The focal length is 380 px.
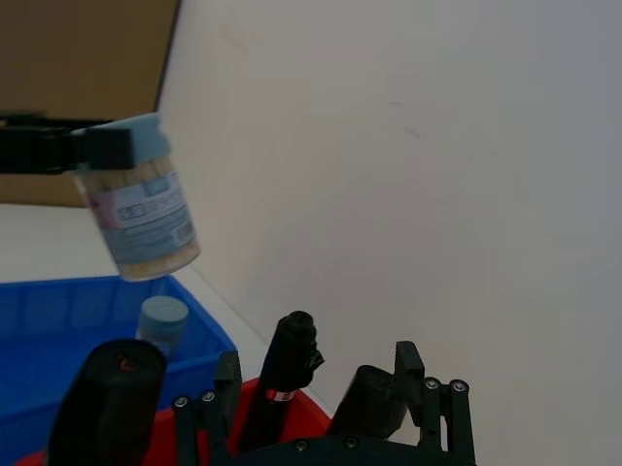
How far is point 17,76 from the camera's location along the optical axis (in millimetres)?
631

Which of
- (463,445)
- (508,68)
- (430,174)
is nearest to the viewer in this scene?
(463,445)

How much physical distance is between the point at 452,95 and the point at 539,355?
10.20 inches

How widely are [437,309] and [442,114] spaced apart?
0.201 metres

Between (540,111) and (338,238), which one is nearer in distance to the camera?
(540,111)

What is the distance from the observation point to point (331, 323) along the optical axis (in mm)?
488

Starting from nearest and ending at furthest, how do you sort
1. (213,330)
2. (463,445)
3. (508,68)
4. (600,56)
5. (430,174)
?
(463,445) < (600,56) < (508,68) < (430,174) < (213,330)

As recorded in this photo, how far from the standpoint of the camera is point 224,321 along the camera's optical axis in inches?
23.28

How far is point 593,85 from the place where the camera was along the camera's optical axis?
0.306 m

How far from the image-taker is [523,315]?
1.114 ft

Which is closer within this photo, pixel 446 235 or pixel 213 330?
pixel 446 235

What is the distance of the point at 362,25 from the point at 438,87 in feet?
0.458

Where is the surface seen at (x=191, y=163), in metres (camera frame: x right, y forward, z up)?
(-0.218, 0.713, 0.131)

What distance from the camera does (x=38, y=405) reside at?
28.2cm

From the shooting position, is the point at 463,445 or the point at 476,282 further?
the point at 476,282

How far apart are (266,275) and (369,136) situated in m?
0.252

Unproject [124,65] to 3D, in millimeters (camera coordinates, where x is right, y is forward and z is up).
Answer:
(-353, 729, 323)

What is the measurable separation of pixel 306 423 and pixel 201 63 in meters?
0.627

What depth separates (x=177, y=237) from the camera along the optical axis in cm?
20.9

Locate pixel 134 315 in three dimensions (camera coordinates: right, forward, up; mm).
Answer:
(-232, 508, -109)

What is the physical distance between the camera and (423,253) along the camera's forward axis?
405 mm

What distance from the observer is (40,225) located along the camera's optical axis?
665 mm

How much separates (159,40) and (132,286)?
52.4cm
